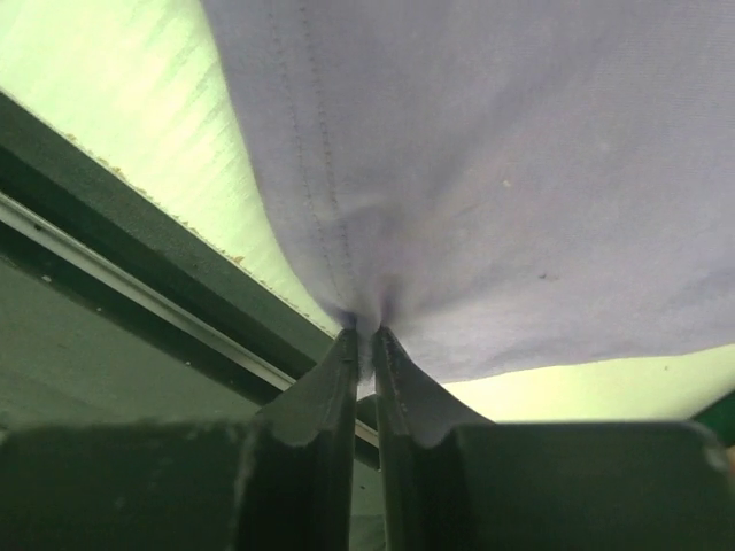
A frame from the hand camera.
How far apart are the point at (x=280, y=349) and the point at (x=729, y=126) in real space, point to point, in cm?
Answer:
14.5cm
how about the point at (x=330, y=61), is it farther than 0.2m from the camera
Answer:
No
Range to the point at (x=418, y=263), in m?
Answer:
0.131m
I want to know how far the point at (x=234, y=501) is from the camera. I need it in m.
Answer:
0.030m
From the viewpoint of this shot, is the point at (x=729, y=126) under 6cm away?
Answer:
No
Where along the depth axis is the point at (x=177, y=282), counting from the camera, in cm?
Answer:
12.4cm
